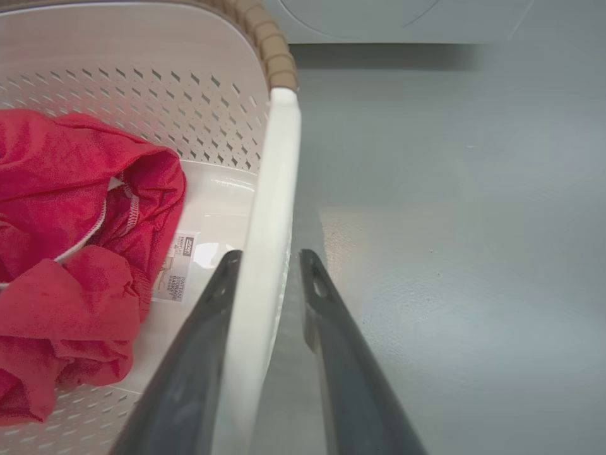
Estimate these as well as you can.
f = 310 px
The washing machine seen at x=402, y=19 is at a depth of 24 cm.
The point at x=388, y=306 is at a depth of 22 cm.
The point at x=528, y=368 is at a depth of 20 cm.
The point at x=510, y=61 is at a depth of 27 cm.
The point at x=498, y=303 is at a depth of 21 cm.
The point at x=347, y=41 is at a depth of 27 cm.
